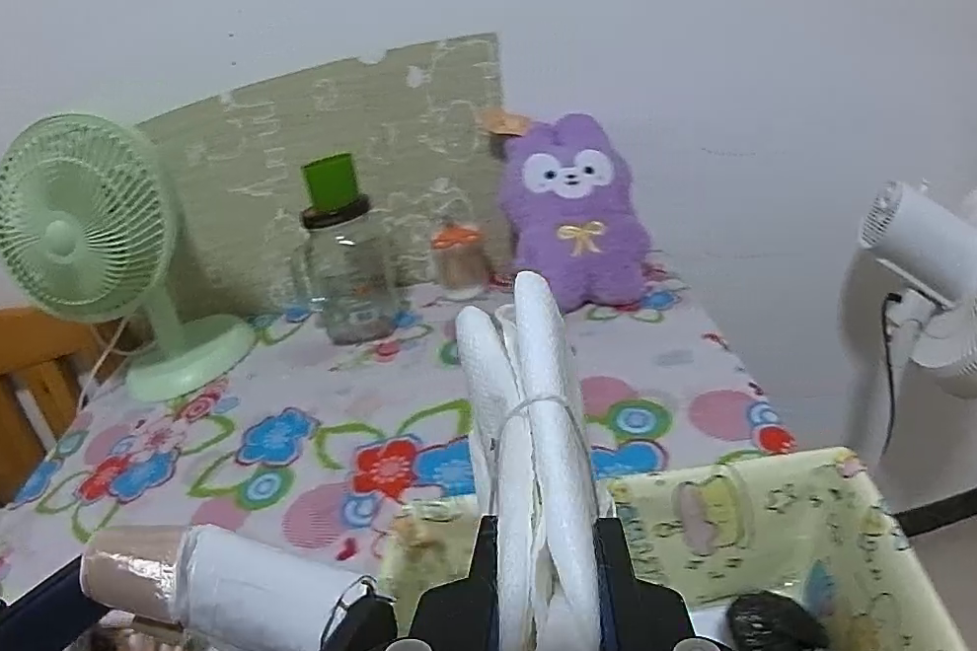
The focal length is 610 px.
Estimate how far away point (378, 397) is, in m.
0.508
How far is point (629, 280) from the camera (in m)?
0.588
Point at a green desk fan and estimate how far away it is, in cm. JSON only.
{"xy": [84, 230], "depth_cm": 41.5}
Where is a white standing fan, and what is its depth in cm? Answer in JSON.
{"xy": [976, 280], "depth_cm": 56.3}
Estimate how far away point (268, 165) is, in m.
0.627
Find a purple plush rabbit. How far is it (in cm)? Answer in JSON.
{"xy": [572, 211], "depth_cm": 57.4}
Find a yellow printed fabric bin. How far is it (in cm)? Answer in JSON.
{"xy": [896, 547], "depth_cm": 18.8}
